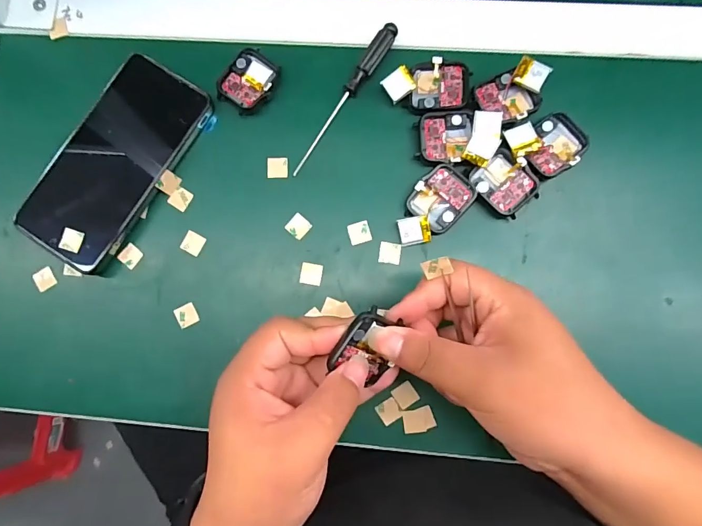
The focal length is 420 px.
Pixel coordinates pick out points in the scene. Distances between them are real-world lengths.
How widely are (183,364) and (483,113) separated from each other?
282 mm

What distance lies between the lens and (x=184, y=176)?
1.035ft

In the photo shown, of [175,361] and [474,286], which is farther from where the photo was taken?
[175,361]

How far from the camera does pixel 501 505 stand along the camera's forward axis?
251 millimetres

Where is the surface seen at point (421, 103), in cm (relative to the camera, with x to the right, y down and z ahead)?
(5.2, -11.8, 31.6)

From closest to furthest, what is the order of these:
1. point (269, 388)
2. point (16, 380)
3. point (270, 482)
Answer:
point (270, 482) → point (269, 388) → point (16, 380)

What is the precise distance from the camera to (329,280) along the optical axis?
310mm

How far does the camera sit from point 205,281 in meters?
0.310

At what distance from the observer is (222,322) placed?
30.5 centimetres

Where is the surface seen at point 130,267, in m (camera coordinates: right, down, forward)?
(-0.168, 0.003, 0.308)

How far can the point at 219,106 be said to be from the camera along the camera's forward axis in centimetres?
32.0

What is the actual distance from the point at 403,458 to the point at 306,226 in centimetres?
19.0

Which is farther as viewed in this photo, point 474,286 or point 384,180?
point 384,180

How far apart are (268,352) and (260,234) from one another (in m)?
0.114

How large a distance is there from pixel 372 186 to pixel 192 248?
0.144 meters

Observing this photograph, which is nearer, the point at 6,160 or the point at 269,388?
the point at 269,388

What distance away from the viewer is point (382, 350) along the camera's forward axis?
23.5 cm

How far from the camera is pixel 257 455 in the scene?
0.204 meters

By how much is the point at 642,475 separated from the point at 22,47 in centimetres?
50.9

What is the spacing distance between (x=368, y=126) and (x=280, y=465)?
236 millimetres

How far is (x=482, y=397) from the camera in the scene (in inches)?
8.30

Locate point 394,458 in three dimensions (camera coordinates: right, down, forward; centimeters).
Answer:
(3.3, 14.9, 32.1)

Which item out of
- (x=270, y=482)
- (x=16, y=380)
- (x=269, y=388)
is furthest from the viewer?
(x=16, y=380)
